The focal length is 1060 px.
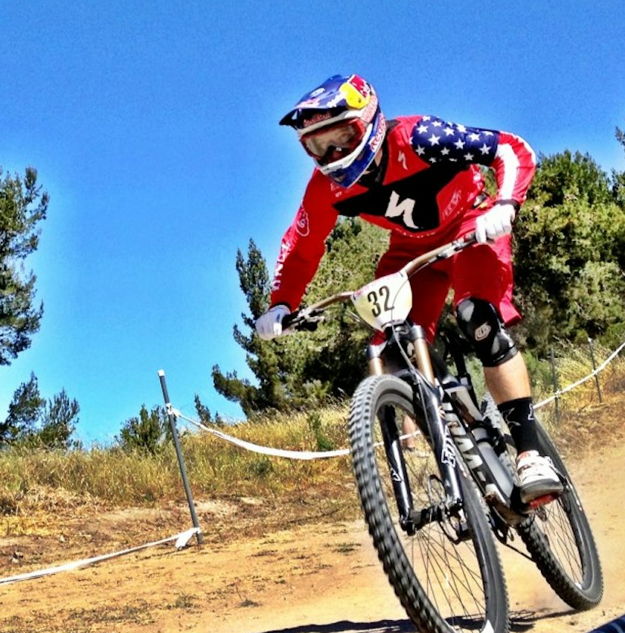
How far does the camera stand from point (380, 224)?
469cm

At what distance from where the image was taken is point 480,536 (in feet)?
13.2

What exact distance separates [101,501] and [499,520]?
27.8 ft

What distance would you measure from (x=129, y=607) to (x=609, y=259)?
36.8 metres

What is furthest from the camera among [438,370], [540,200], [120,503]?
[540,200]

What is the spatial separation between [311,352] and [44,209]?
9032mm

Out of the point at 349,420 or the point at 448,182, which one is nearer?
the point at 349,420

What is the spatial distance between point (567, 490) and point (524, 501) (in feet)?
2.89

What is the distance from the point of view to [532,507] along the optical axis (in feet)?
14.3

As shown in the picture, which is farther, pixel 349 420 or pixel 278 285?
pixel 278 285

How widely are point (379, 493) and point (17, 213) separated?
28587 millimetres

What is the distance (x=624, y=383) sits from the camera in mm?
19805

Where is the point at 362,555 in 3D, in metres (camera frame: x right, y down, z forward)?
(0.36, 1.72, 7.59)

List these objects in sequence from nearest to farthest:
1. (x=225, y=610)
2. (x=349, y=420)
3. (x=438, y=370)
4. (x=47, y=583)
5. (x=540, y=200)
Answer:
(x=349, y=420) < (x=438, y=370) < (x=225, y=610) < (x=47, y=583) < (x=540, y=200)

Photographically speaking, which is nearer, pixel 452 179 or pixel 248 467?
pixel 452 179

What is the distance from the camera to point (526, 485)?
4.28 meters

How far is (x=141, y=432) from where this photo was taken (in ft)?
53.3

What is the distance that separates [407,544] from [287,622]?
147 centimetres

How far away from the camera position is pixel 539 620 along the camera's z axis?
192 inches

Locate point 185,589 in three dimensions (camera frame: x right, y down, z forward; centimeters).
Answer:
(-83, 177, 683)

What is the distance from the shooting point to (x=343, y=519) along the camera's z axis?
10.6 m

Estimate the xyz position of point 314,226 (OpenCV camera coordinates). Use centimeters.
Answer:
(1, -39, 466)

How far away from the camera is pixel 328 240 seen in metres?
33.4
